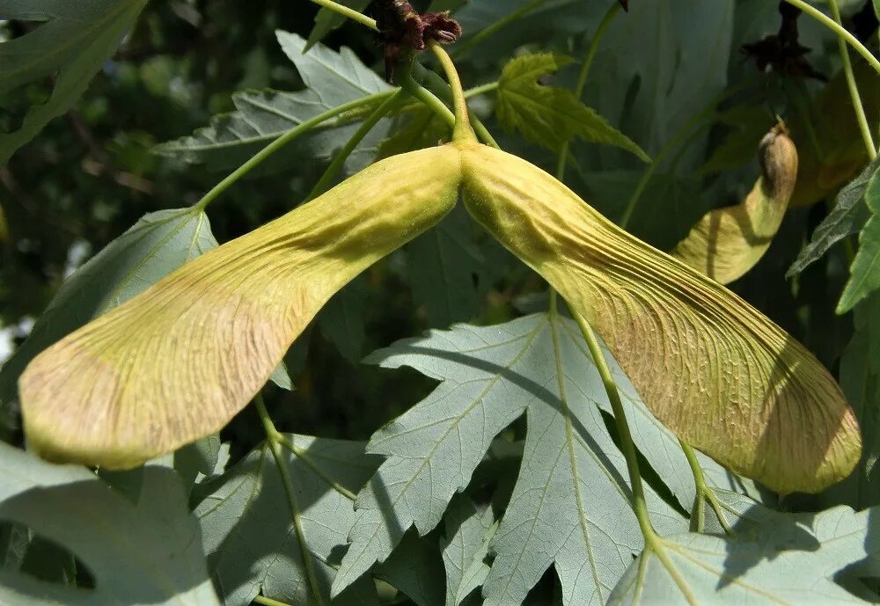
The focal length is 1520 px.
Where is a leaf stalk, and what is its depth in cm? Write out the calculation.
Location: (284, 142)
Opposite edges: (193, 207), (395, 89)
Size in the image = sqrt((395 - 193)^2 + (207 - 89)^2) = 234 px
True size ≈ 2.7 cm
Distance = focal length * true size / size in the image = 1520 * 2.7 / 234 = 17.5 cm
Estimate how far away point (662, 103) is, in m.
0.218
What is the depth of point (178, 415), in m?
0.134
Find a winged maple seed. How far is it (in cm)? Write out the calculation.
Location: (384, 209)
Opposite edges: (39, 357), (833, 382)
Size in the image = sqrt((833 - 39)^2 + (382 - 357)^2) = 794 px
True size ≈ 7.6 cm
Distance = focal length * true size / size in the image = 1520 * 7.6 / 794 = 14.5 cm
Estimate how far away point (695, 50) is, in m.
0.212
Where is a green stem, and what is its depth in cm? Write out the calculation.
Location: (621, 428)
Opposite edges: (570, 307), (653, 541)
Size in the image = sqrt((653 - 570)^2 + (541 - 307)^2) = 248 px
True size ≈ 2.6 cm
Distance = focal length * true size / size in the image = 1520 * 2.6 / 248 = 15.9 cm
